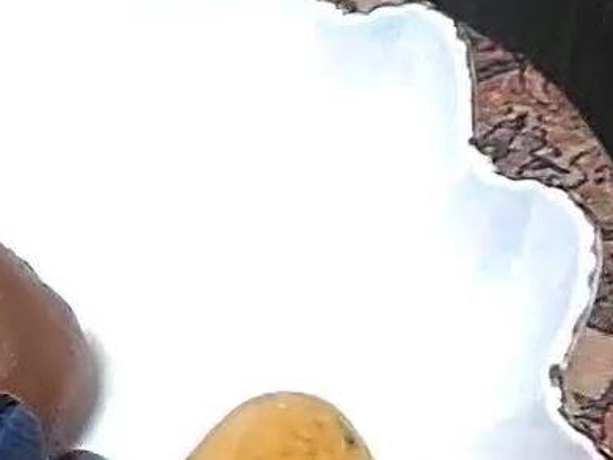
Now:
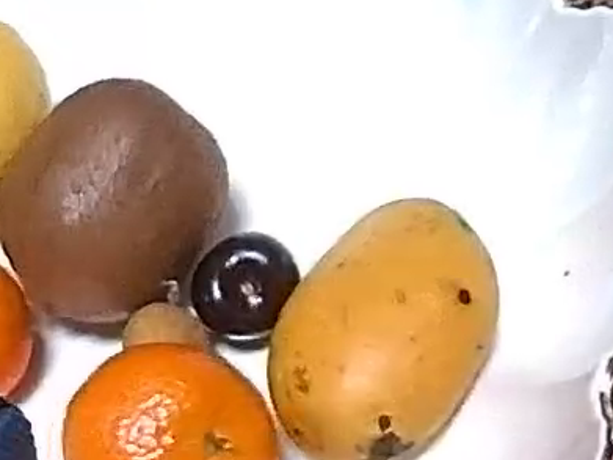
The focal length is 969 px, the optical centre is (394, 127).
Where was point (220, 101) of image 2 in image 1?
[86, 226]
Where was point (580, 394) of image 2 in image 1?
out of view
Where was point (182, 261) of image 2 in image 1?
hidden
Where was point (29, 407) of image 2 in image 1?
out of view
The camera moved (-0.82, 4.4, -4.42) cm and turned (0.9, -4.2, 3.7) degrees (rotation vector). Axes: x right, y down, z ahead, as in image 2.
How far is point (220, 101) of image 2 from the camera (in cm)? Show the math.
In image 1: (86, 226)
Lens distortion: too large to triangulate
Depth by eye: about 30.2 cm
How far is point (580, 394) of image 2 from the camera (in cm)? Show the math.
In image 1: out of view, so can't triangulate
Depth by eye: about 18.9 cm
